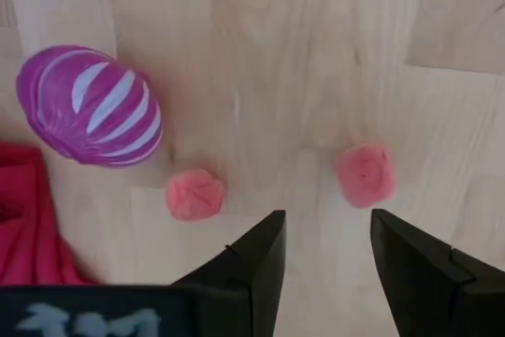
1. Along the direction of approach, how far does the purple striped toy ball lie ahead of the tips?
about 1.5 cm
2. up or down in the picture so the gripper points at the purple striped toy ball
up
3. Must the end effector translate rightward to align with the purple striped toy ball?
nope
